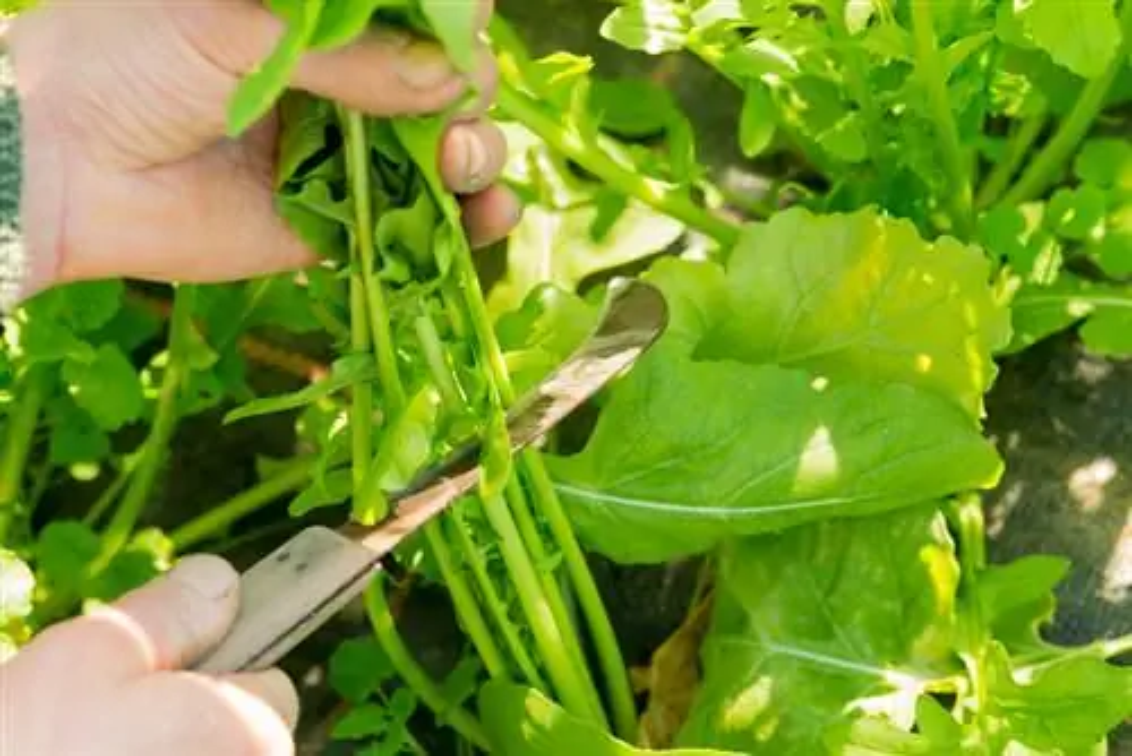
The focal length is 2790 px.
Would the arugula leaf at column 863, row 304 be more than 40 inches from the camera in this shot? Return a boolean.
False
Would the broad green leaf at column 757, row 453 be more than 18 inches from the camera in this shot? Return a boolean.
True
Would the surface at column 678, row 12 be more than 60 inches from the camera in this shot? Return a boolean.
False
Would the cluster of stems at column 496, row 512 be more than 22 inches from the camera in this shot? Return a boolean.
True
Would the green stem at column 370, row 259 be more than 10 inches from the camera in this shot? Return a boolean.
True
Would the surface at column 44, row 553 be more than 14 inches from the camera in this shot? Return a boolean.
True
